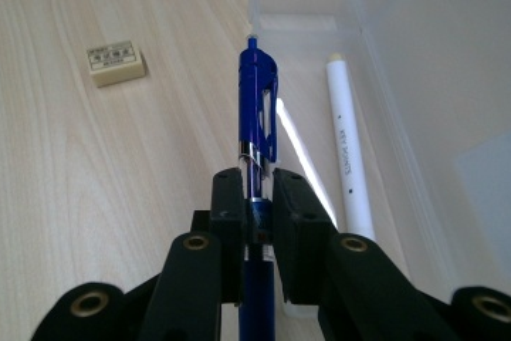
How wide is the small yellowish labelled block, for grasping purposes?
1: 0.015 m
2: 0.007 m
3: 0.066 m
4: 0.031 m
4
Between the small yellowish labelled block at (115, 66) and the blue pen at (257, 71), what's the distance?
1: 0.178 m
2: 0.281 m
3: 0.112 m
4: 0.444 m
3
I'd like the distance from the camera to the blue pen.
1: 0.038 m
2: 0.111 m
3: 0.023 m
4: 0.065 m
2
